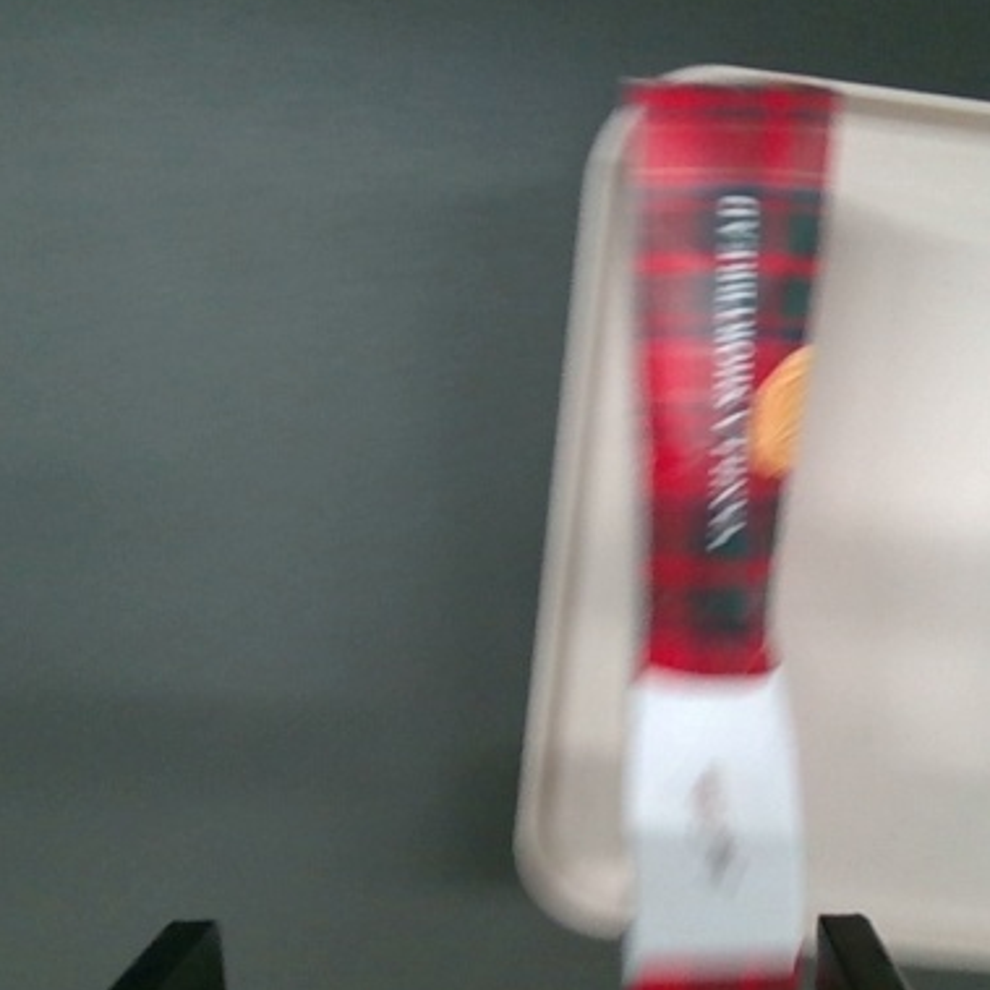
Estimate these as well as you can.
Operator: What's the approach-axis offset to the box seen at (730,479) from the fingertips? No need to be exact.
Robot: 10 cm
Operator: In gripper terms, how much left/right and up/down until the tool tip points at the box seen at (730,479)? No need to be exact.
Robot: Right by 5 cm; up by 7 cm
